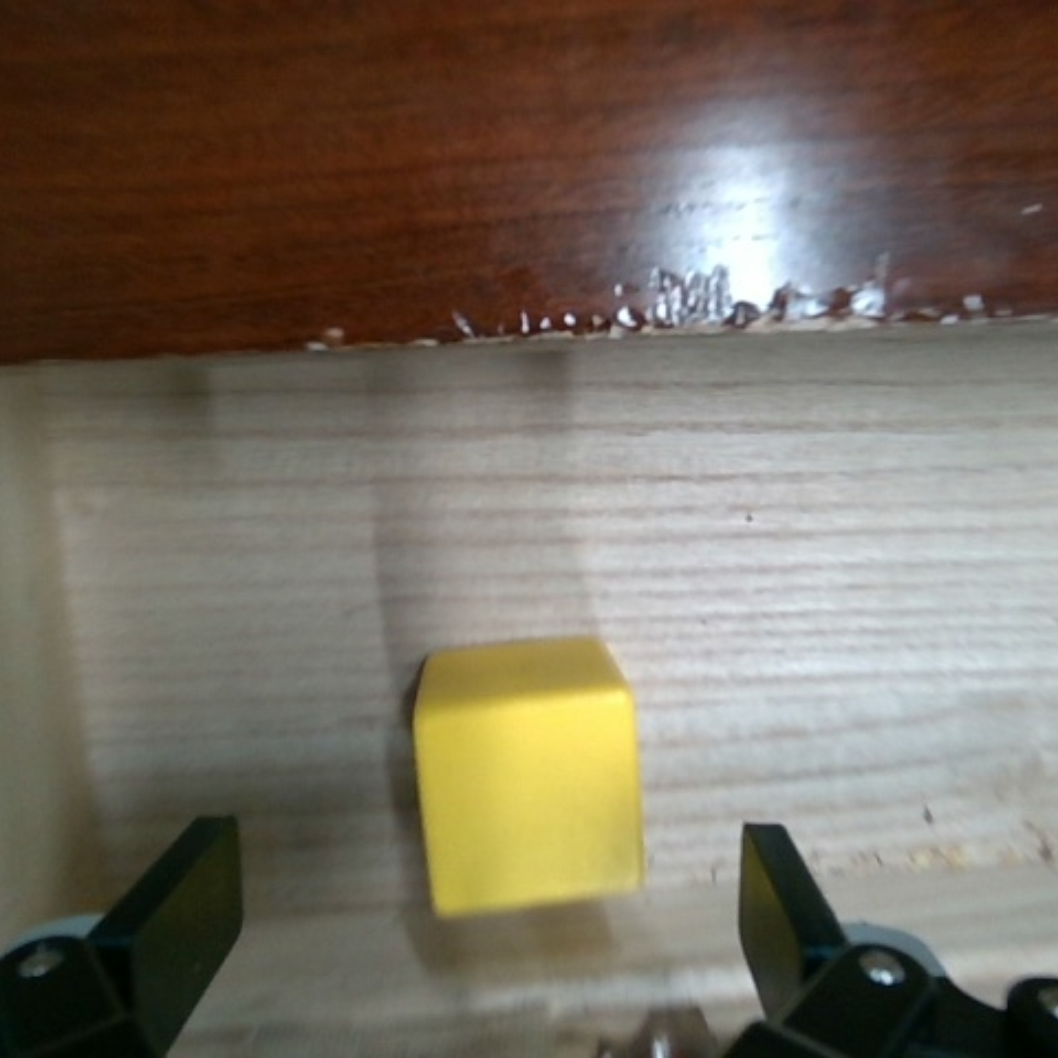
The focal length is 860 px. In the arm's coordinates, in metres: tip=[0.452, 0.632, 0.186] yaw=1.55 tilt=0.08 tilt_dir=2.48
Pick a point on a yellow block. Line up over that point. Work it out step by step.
Yellow block: pixel (521, 726)
Spot straight below the gripper: (498, 798)
Gap right in the picture ~ 0.005 m
Gap up in the picture ~ 0.016 m
Picture right, in the arm's axes = (cos(yaw), sin(yaw)) = (cos(1.55), sin(1.55)) = (0.021, 1.000)
Picture up, in the arm's axes = (-sin(yaw), cos(yaw)) = (-1.000, 0.021)
Move = gap right * picture right + gap up * picture up = 0.005 * (0.021, 1.000) + 0.016 * (-1.000, 0.021) = (-0.016, 0.005) m
Goal = tip + move = (0.452, 0.632) + (-0.016, 0.005) = (0.436, 0.637) m
Length of the move = sqrt((-0.016)**2 + 0.005**2) = 0.017 m
Lined up before the move (within 0.02 m)? 0.017 < 0.02, so yes
